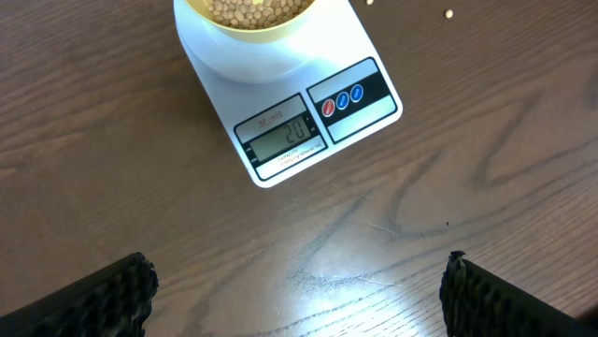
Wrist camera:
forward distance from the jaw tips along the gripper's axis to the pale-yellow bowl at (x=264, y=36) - 17.2cm.
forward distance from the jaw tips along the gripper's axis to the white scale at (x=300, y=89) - 20.1cm.
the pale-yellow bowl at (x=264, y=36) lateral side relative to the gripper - Left.
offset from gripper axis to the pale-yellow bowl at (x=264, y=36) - Left 2.7cm, up 6.2cm.
